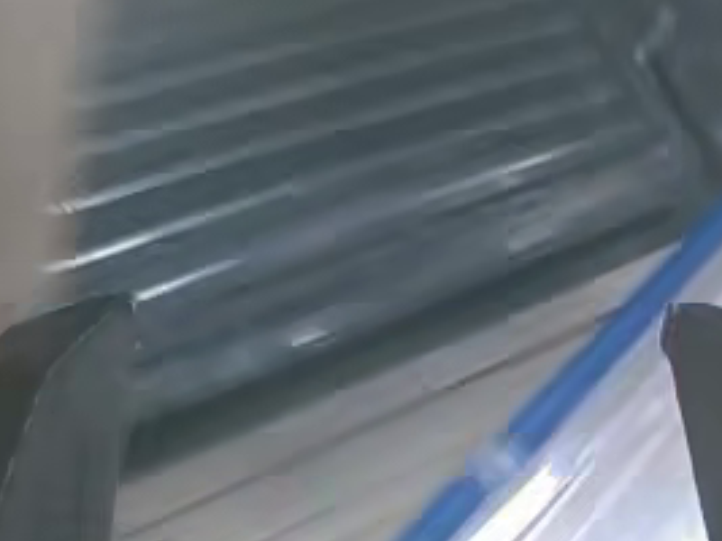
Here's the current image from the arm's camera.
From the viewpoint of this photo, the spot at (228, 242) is 24.3 cm away.
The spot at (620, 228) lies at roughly 28.0 cm from the camera.
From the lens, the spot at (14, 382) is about 7.7 cm away.
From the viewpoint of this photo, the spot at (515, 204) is 27.4 cm away.
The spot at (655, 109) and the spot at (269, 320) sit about 14.2 cm from each other.
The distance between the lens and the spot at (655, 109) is 31.1 cm.
